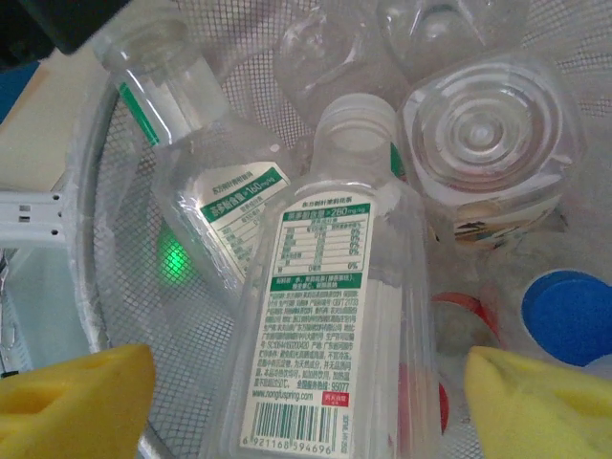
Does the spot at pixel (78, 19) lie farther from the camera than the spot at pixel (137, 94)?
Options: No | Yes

No

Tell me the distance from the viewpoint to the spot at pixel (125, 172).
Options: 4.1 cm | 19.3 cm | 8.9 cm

19.3 cm

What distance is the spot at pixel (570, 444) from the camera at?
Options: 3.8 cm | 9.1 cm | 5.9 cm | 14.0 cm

5.9 cm

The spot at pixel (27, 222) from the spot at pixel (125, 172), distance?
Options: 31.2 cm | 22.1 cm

22.1 cm

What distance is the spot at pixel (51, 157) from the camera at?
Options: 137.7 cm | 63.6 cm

63.6 cm

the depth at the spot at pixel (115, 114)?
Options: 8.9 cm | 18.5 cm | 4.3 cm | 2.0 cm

18.5 cm

